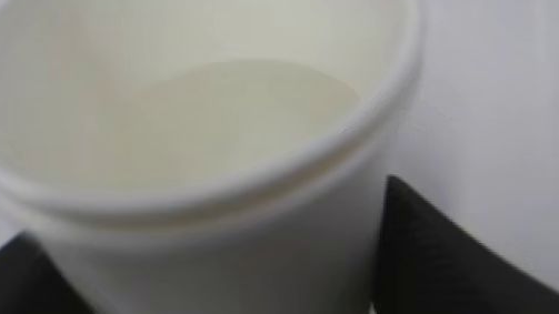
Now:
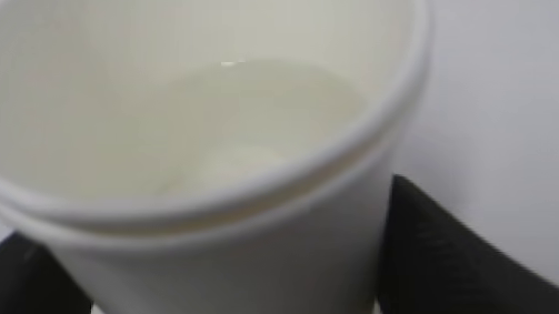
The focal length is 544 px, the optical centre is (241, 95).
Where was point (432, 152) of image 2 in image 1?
[407, 170]
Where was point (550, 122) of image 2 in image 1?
[521, 139]
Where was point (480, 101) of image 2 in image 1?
[453, 118]
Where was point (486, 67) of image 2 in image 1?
[459, 83]
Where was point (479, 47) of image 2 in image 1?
[452, 62]
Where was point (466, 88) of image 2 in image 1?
[439, 104]
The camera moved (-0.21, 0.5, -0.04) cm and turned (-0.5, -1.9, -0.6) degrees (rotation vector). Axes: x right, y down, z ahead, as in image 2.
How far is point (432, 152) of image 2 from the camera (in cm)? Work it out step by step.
In image 1: (407, 170)
Lens distortion: small
Without the rotation = (407, 170) rotated by (0.5, 1.9, 0.6) degrees = (426, 168)
Parallax in y = 168 - 152 = 16 px
Pixels from centre = 168 - 95 = 73 px
Depth = (focal length × move down - pixels from centre × move ahead) / parallax = (544 × 0.5 - 73 × (-0.04)) / 16 = (272 - (-2.92)) / 16 = 274.92 / 16 = 17.2 cm
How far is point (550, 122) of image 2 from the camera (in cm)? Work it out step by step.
In image 1: (521, 139)
Lens distortion: small
Without the rotation = (521, 139) rotated by (0.5, 1.9, 0.6) degrees = (544, 138)
Parallax in y = 138 - 122 = 16 px
Pixels from centre = 138 - 95 = 43 px
Depth = (focal length × move down - pixels from centre × move ahead) / parallax = (544 × 0.5 - 43 × (-0.04)) / 16 = (272 - (-1.72)) / 16 = 273.72 / 16 = 17.1 cm
